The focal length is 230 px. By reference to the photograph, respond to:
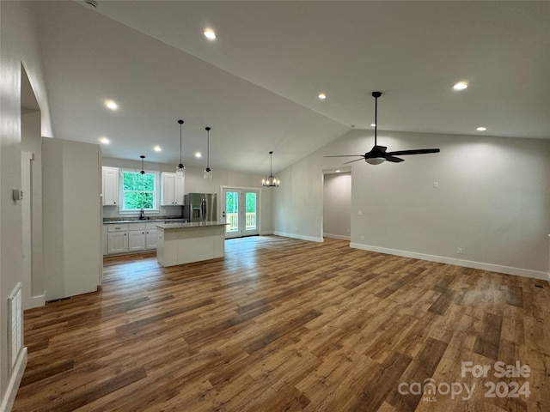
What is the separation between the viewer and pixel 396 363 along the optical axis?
7.00 ft

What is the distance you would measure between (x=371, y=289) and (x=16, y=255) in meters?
4.44

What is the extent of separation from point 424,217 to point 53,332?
24.4 feet

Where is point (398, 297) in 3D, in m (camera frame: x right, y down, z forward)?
(1.97, 1.46, 3.61)

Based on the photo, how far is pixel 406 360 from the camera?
217 centimetres

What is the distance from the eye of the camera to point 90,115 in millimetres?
4695

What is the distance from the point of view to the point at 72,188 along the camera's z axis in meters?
3.48

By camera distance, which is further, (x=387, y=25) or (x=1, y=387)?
(x=387, y=25)

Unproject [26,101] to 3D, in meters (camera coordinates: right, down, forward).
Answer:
(-3.02, -1.27, 2.75)

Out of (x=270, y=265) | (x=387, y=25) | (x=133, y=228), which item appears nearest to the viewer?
(x=387, y=25)

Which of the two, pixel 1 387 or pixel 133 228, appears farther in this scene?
pixel 133 228

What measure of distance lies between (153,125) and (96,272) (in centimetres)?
338

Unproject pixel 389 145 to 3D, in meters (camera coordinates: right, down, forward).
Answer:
(3.31, -1.75, 6.54)

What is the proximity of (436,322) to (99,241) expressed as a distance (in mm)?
5137

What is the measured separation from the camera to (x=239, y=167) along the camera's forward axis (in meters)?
9.06

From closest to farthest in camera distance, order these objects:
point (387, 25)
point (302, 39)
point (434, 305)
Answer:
point (387, 25), point (302, 39), point (434, 305)

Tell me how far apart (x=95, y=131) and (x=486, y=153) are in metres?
9.02

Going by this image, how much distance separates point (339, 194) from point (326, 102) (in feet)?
18.2

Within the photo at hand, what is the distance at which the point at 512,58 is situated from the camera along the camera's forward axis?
7.27 feet

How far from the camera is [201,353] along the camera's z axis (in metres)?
2.23

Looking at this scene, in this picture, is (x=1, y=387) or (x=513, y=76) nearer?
(x=1, y=387)

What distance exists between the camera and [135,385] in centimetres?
182

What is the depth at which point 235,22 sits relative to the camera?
2391mm
